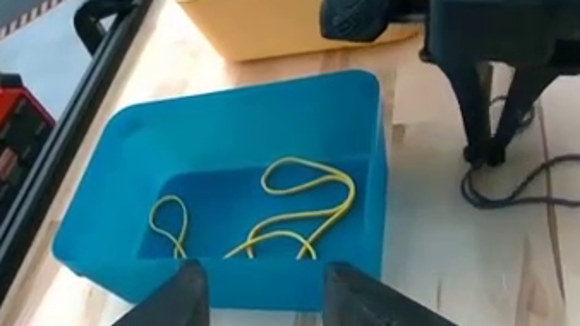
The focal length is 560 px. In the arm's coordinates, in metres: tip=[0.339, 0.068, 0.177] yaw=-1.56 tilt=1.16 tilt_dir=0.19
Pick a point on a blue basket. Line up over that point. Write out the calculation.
Blue basket: at (189, 148)
Going straight down, the gripper lands: below the picture
Gap right in the picture ≈ -0.092 m
Gap up in the picture ≈ 0.234 m
Picture right, in the arm's axes = (cos(yaw), sin(yaw)) = (cos(-1.56), sin(-1.56)) = (0.011, -1.000)
Picture up, in the arm's axes = (-sin(yaw), cos(yaw)) = (1.000, 0.011)
Move = gap right · picture right + gap up · picture up = -0.092 · (0.011, -1.000) + 0.234 · (1.000, 0.011) = (0.233, 0.095) m
Goal = tip + move = (0.339, 0.068) + (0.233, 0.095) = (0.572, 0.163) m
Length of the move = √(0.233² + 0.095²) = 0.252 m
Lined up already (within 0.02 m)? 0.252 ≥ 0.02, so no
